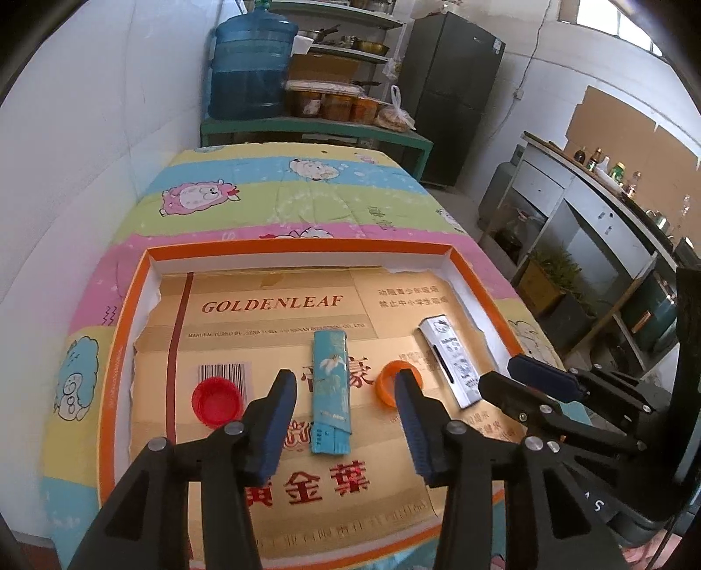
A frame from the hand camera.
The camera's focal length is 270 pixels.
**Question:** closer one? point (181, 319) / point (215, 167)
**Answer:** Closer: point (181, 319)

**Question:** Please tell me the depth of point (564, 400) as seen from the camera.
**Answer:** The depth is 11.9 centimeters.

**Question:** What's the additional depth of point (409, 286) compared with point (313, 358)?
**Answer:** Just about 8.5 centimeters.

